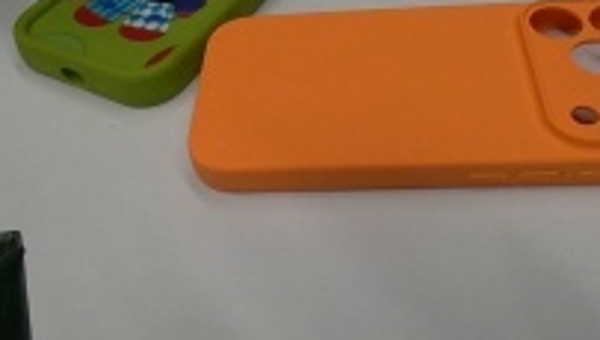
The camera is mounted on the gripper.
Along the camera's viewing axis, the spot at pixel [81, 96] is 23.5 centimeters out.
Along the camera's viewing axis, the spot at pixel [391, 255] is 17.8 centimeters out.
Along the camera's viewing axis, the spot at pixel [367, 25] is 22.9 centimeters out.
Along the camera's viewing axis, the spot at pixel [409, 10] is 23.2 centimeters out.
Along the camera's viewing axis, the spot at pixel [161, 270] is 18.2 centimeters out.
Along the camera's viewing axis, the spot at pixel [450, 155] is 18.6 centimeters out.
